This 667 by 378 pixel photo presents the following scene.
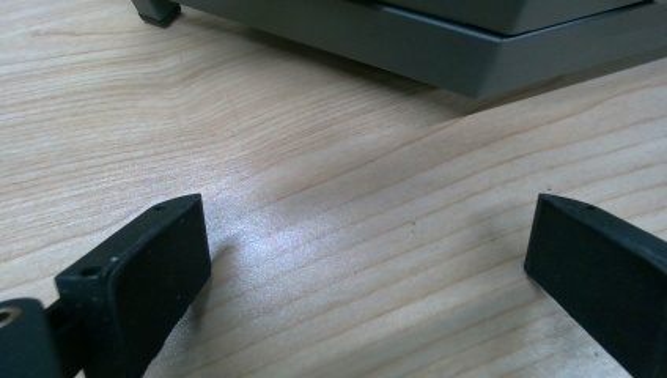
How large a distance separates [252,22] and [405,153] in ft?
0.227

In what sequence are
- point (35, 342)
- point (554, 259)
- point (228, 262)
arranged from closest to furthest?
point (35, 342), point (554, 259), point (228, 262)

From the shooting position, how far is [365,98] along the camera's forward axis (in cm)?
12.4

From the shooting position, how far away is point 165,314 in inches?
2.53

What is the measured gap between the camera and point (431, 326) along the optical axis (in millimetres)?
90

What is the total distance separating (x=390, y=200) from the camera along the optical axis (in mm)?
106

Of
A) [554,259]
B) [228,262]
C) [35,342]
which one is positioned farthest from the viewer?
[228,262]

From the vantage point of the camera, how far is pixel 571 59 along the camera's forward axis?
3.85 inches

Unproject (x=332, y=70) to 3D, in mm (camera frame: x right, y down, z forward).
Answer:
(0, -45, 130)

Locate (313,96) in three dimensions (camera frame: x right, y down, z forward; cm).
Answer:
(-0.7, -3.3, 12.5)

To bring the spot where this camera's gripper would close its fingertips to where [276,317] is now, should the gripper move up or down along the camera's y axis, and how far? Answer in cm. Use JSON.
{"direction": "down", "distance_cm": 2.8}

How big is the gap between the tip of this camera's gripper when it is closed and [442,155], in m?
0.032

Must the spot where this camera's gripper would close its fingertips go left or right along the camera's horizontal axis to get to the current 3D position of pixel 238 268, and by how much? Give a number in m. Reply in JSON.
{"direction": "left", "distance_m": 0.037}

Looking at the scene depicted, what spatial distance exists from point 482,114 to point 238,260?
96mm

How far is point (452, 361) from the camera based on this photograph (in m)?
0.087

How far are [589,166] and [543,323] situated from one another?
56 millimetres

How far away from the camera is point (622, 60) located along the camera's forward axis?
0.430 feet

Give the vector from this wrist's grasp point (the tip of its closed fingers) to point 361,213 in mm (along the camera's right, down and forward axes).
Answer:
(-2, 1, -8)

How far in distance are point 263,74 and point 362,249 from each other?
7.6cm

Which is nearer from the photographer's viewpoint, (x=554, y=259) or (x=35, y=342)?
(x=35, y=342)

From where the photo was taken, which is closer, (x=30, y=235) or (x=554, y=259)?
(x=554, y=259)

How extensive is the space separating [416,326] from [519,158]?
6.6cm

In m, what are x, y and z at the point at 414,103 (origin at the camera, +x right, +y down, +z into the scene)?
(0.030, -0.031, 0.123)

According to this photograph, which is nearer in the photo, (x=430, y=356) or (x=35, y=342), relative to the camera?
(x=35, y=342)

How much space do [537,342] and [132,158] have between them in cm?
13.3

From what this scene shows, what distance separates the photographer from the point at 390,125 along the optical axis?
0.390 ft

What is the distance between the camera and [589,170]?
0.363ft
